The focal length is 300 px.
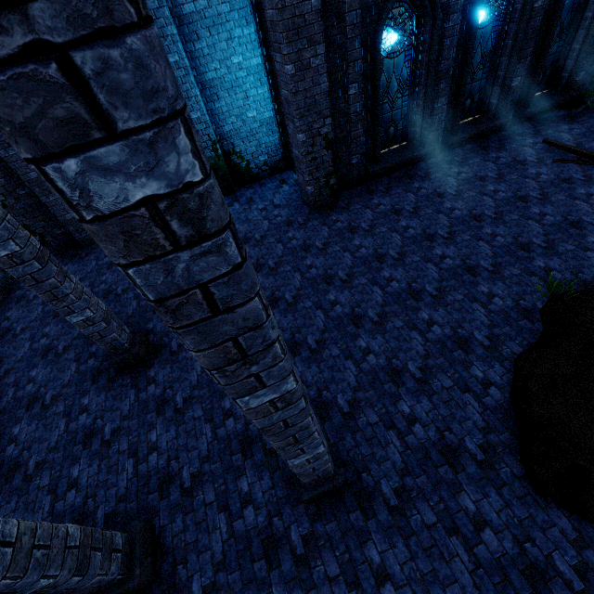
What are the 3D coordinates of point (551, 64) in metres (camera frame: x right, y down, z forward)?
(8.98, -8.20, 10.47)

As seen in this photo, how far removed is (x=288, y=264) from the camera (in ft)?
27.4

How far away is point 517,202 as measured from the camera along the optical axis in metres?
8.25

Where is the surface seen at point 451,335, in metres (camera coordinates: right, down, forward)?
(3.10, 0.77, 5.96)

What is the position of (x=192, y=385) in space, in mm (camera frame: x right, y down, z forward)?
(-2221, 1885, 6316)

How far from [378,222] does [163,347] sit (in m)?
6.82

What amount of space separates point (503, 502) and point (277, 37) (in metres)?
9.87

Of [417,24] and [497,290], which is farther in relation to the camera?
[417,24]

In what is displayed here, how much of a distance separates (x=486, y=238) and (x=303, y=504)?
7.32 m

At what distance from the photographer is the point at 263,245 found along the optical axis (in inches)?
361

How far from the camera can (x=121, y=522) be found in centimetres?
486

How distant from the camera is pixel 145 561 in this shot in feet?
13.7

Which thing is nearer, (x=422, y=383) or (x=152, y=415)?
(x=422, y=383)

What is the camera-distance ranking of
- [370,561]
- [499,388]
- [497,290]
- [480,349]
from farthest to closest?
1. [497,290]
2. [480,349]
3. [499,388]
4. [370,561]

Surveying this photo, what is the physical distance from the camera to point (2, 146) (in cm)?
854

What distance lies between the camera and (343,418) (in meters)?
5.29

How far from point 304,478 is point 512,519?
2873mm

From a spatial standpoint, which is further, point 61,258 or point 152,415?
point 61,258

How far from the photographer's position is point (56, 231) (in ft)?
35.2

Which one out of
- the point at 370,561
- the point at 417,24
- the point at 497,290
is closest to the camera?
the point at 370,561

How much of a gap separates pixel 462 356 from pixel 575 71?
1198 centimetres

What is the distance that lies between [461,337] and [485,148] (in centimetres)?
837

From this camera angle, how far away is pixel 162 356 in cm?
699
